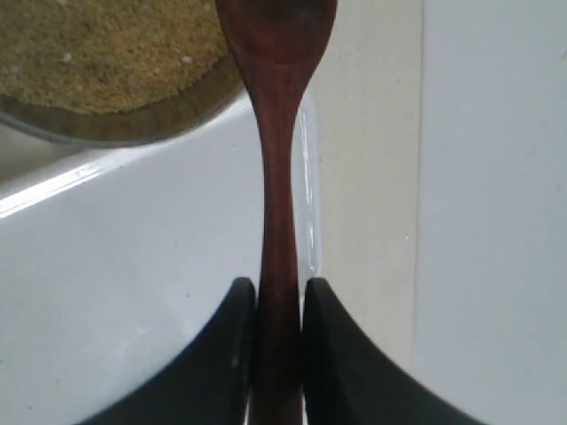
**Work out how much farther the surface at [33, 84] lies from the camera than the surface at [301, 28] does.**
Close to 2.5 centimeters.

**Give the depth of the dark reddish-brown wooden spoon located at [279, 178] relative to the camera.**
Depth: 11.1 centimeters.

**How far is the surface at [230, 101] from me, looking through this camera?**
Around 17.4 centimeters.

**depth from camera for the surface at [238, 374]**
Approximately 7.4 centimeters.

